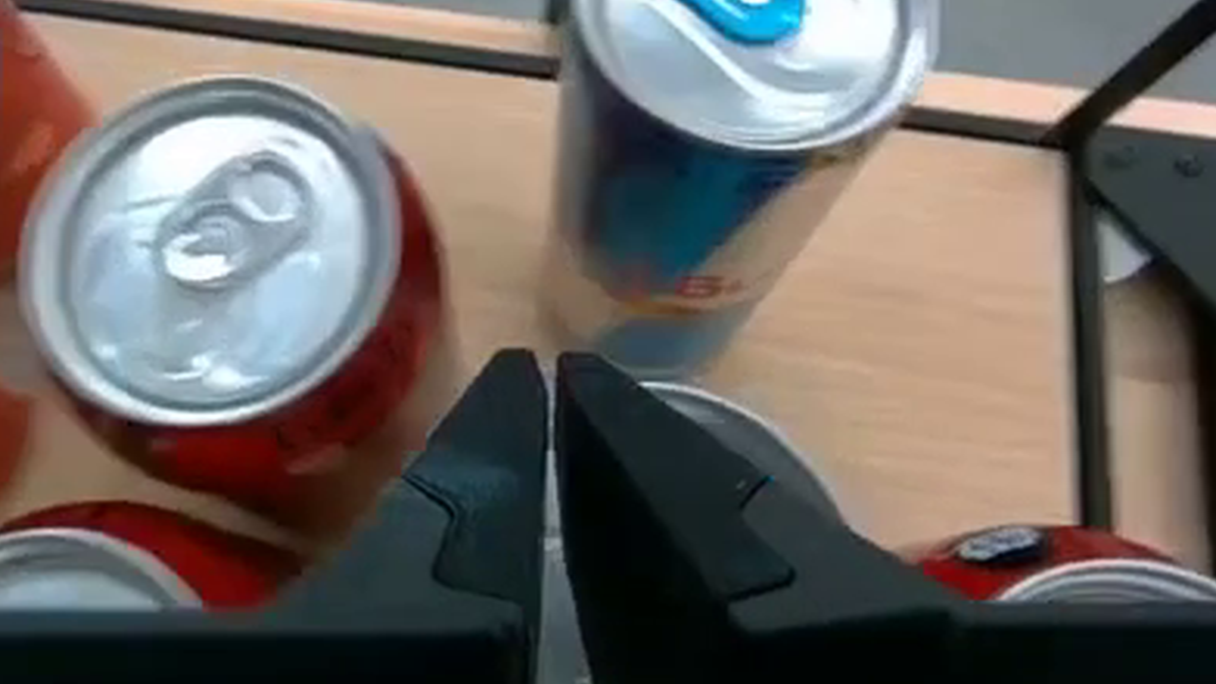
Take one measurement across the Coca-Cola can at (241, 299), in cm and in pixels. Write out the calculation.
Real size ≈ 5.8 cm
Endpoints: (133, 462), (357, 126)
Size in the image = √((357 − 133)² + (462 − 126)²) = 404 px
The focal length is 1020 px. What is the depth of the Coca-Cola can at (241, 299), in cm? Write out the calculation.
Distance = focal length × real size / size in the image = 1020 × 5.8 / 404 = 14.6 cm
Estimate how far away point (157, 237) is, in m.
0.15
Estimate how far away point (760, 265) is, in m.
0.18
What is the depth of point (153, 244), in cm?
14.6
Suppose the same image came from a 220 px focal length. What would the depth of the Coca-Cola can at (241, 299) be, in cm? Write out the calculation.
Distance = focal length × real size / size in the image = 220 × 5.8 / 404 = 3.2 cm
